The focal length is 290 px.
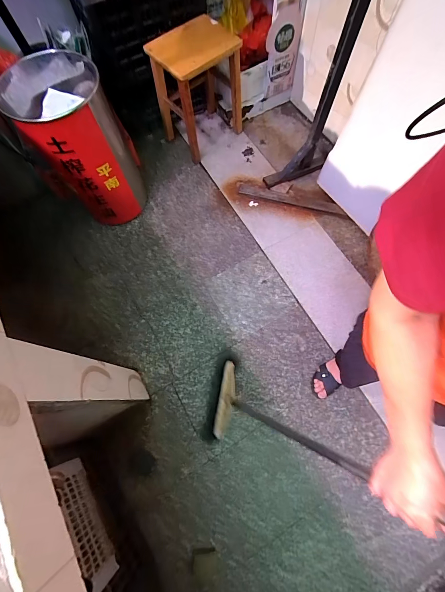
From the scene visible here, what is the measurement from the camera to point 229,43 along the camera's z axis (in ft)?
3.310

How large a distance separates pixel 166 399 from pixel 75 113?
982 millimetres

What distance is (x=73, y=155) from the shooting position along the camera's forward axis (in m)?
0.924

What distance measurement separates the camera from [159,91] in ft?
3.837

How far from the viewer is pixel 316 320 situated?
119.9cm

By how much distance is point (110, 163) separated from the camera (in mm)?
1025

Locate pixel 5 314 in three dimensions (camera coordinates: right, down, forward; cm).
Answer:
(-72.3, 5.5, 101.4)

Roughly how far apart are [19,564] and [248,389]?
2.787ft

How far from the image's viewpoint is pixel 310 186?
1.315m

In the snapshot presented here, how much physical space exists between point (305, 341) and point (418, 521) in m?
0.805

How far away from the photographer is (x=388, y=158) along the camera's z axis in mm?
1045

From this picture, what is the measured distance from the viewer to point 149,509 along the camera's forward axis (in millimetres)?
990

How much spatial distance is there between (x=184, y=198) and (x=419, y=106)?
0.960 m

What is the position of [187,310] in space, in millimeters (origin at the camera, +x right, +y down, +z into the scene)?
(-143, 54, 1222)

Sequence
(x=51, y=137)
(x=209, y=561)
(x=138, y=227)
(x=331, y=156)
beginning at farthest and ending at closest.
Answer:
(x=138, y=227) > (x=331, y=156) > (x=209, y=561) > (x=51, y=137)

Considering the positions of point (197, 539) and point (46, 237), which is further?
point (46, 237)

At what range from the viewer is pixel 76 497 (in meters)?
0.742

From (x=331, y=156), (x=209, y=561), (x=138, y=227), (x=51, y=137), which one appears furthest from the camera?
(x=138, y=227)

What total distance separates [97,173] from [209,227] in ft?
1.646

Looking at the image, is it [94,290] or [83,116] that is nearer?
[83,116]

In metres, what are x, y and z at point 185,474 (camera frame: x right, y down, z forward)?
(-0.121, 0.600, 1.034)

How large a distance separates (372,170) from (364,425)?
94.2cm

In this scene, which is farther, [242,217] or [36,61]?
[242,217]
